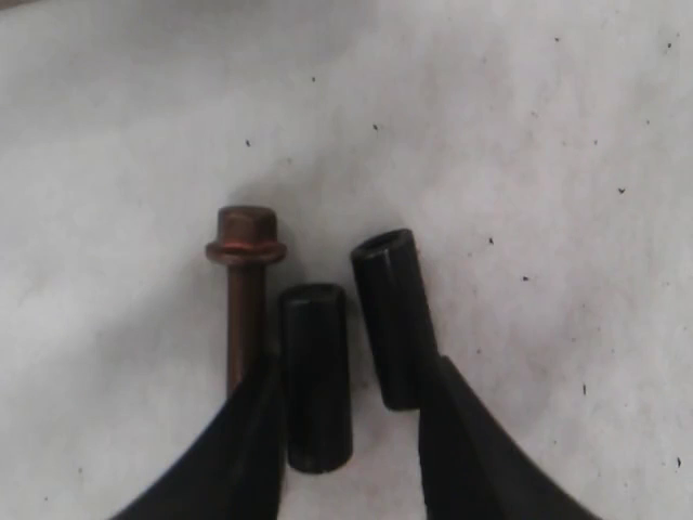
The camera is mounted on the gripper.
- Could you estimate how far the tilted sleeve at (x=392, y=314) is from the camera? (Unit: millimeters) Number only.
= 117
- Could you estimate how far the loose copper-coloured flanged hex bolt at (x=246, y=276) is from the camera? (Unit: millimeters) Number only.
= 111
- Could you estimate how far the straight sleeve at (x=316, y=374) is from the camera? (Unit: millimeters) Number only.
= 111
